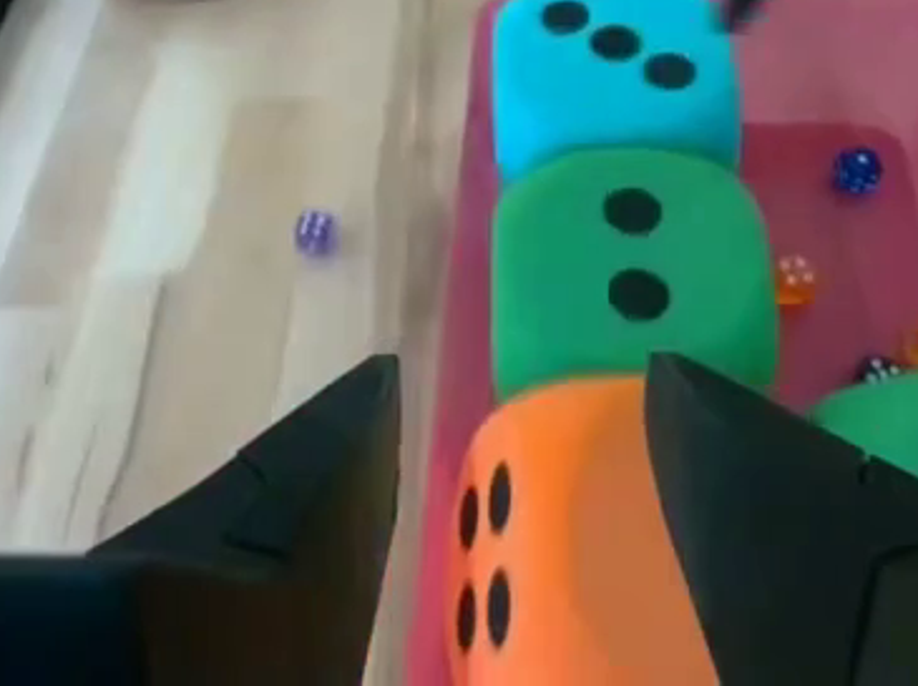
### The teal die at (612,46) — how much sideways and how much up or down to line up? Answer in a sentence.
Before approaching the teal die at (612,46), the arm must first move 4.2 cm right and 2.4 cm up.

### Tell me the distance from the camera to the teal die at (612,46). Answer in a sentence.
The z-distance from the camera to the teal die at (612,46) is 27.1 cm.

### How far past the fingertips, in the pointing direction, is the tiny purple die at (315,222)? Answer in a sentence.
In the gripper's forward direction, the gap from the tips to the tiny purple die at (315,222) measures 21.7 cm.

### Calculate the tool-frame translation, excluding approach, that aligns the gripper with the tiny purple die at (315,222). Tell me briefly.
Move the gripper 6.7 cm left and 5.0 cm down.

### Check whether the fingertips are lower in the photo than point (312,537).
No.

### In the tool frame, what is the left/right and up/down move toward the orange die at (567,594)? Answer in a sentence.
For a straight-on approach to the orange die at (567,594), shift the end effector 1.3 cm right and 7.1 cm down.

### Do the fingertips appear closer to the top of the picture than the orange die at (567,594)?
Yes.

